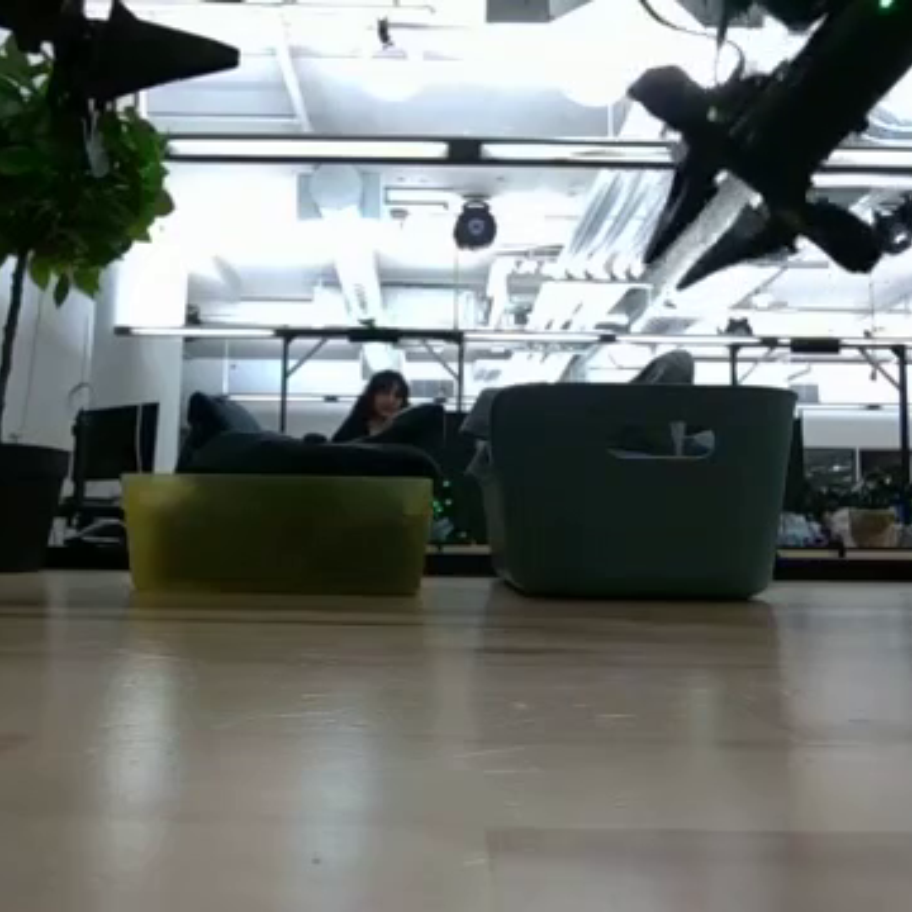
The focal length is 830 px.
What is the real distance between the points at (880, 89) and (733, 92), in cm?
9.4
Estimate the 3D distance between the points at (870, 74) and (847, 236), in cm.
9.2
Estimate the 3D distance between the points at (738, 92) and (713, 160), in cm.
6.9
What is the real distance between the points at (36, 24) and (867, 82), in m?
0.445
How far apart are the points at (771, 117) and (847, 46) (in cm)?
5.1
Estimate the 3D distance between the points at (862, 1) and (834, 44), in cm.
2.4
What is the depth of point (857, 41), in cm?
46.2
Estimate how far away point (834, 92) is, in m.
0.473
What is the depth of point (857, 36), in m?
0.461
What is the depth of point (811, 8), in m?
0.488
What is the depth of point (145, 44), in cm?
43.5
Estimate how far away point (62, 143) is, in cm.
46.7
